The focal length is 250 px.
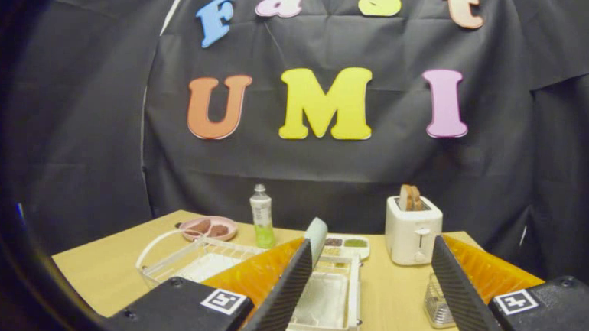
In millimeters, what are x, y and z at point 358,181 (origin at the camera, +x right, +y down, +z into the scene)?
(219, 65, 834)

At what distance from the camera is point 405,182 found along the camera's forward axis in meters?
0.798

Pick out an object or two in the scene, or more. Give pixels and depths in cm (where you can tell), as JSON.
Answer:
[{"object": "arched handle", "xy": [151, 245]}, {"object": "small compartment tray", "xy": [345, 244], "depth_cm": 69.0}, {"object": "small clear mesh holder", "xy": [437, 306]}, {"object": "white dish rack", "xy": [331, 303], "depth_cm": 38.8}]

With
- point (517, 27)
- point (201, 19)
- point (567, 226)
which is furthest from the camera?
point (201, 19)

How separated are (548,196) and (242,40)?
1.417 metres

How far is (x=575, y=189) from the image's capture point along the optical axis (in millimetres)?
380

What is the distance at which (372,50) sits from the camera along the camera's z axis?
78.0 cm

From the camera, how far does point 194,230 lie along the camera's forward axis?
75.6 cm

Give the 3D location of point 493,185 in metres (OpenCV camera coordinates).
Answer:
(0.734, 0.108, 0.710)

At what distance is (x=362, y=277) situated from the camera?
506 mm

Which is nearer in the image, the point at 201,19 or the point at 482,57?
the point at 482,57

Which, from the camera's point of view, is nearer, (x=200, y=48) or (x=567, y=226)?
(x=567, y=226)

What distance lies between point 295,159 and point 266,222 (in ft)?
1.000

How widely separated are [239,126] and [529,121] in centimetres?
116.2

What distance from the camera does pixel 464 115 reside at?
2.347 ft

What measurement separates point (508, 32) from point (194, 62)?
4.634 ft

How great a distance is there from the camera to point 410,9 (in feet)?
2.343

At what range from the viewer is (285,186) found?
0.902m
